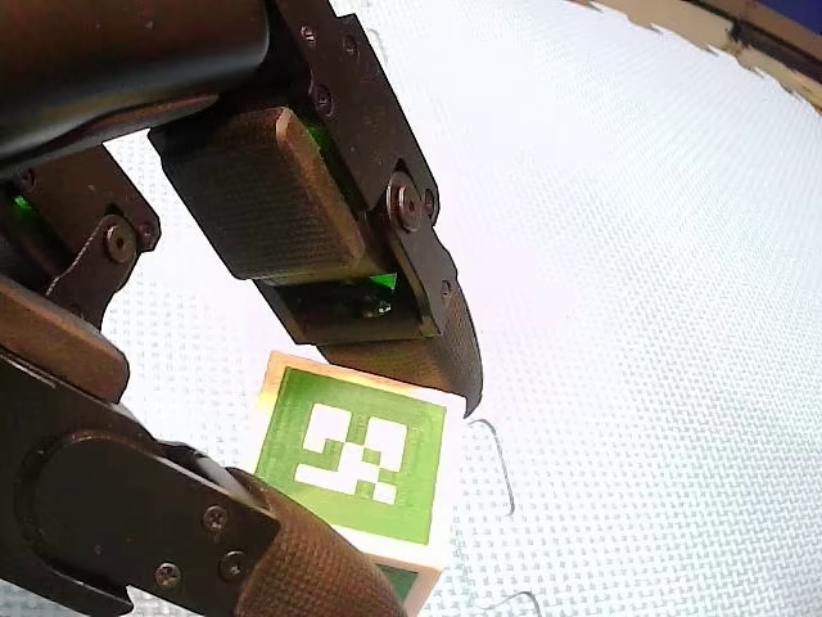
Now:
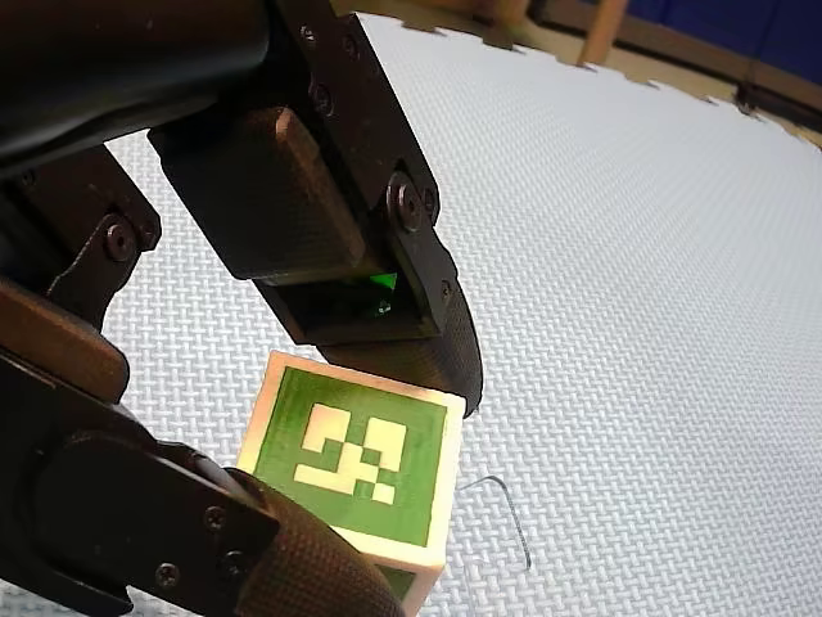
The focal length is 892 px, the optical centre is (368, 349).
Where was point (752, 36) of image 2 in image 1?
out of view
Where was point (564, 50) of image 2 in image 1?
out of view
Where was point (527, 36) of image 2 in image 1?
out of view
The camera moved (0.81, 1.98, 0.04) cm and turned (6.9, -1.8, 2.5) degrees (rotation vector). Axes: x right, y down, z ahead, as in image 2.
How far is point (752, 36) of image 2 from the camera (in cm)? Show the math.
Match in image 1: out of view, so can't triangulate
Depth by eye ≈ 228.0 cm
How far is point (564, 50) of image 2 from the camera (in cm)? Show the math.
Match in image 1: out of view, so can't triangulate
Depth by eye ≈ 221.7 cm
